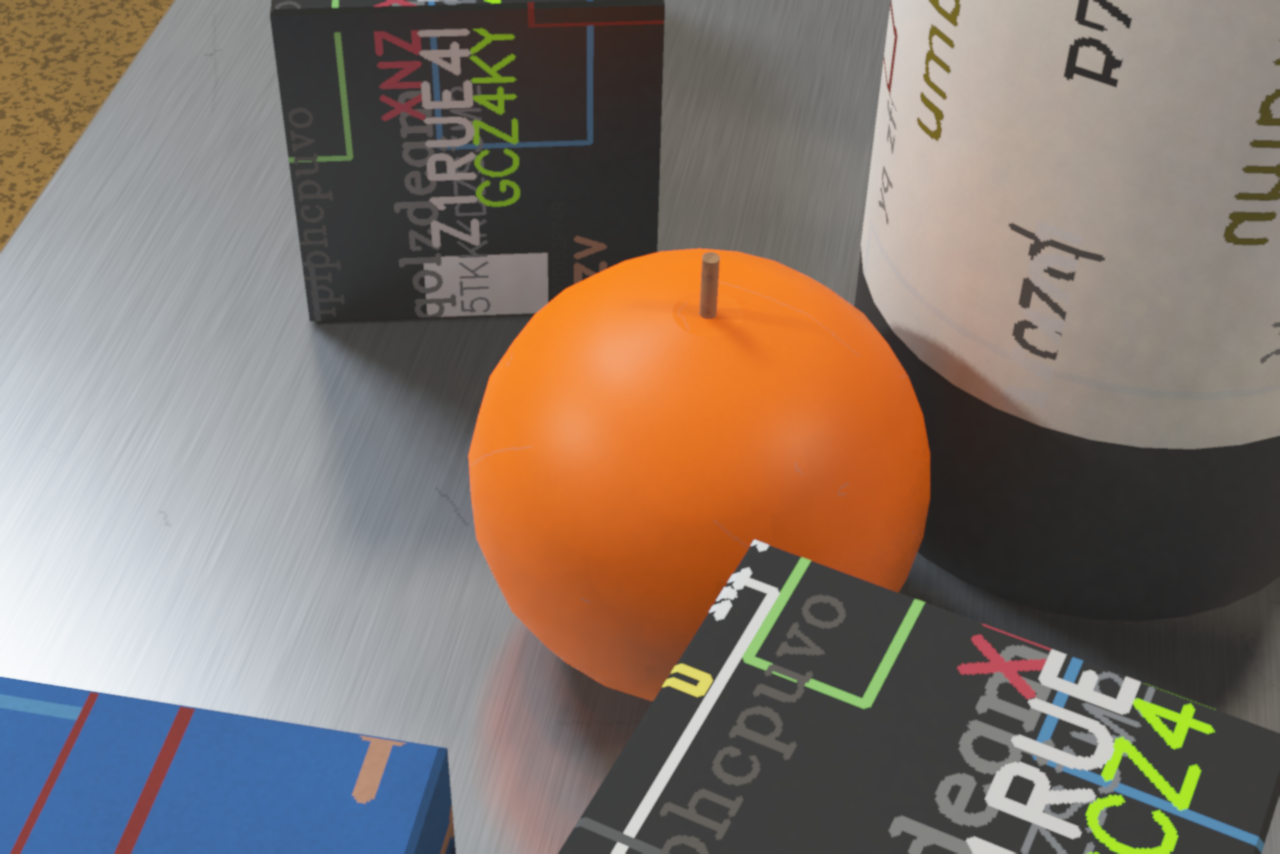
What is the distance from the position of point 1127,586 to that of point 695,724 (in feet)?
0.431

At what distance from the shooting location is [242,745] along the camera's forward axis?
208 mm

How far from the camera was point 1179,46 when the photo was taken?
0.810ft

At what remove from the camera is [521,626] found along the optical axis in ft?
1.042

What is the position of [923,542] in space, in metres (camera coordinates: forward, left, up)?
(0.329, -0.048, -0.020)

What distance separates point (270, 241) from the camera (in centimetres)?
39.0

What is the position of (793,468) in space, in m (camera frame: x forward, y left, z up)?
(0.265, -0.021, -0.006)

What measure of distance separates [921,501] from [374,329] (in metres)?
0.130

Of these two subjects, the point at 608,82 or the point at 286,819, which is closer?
the point at 286,819

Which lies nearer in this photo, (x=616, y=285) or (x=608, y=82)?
(x=616, y=285)

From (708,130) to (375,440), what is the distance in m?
0.117

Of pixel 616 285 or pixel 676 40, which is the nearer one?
pixel 616 285

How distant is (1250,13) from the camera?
9.51 inches

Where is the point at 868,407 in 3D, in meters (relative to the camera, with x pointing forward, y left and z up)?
(0.274, -0.032, 0.003)

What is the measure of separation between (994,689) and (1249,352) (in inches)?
3.73

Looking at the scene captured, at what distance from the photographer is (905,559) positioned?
284 mm

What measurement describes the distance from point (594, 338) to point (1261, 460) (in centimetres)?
10.7

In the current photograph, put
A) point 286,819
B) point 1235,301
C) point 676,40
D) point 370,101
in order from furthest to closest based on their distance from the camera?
point 676,40, point 370,101, point 1235,301, point 286,819

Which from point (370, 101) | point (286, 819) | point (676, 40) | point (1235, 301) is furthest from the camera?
point (676, 40)

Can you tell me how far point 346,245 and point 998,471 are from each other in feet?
0.426

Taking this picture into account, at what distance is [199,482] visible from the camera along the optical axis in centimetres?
34.0

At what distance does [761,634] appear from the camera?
0.216 meters

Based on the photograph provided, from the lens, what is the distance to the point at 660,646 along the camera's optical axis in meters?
0.273
